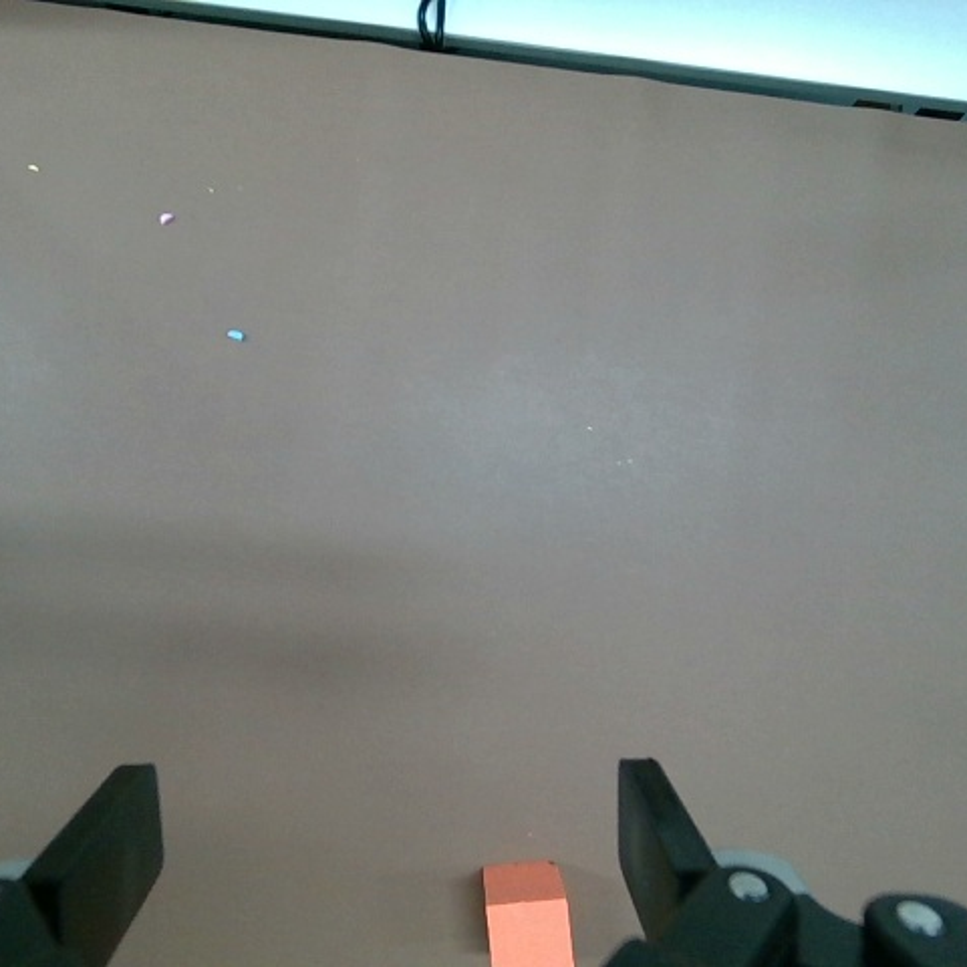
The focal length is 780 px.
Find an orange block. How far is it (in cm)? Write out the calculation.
Location: (528, 921)
Edges: (488, 920), (567, 912)
Apparent size = sqrt((567 - 488)**2 + (920 - 912)**2) = 79 px
Actual size ~ 5.8 cm
Depth = focal length * actual size / apparent size = 780 * 5.8 / 79 = 57.3 cm
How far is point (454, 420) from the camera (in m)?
0.616
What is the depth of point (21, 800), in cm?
62.0
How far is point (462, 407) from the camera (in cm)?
61.6
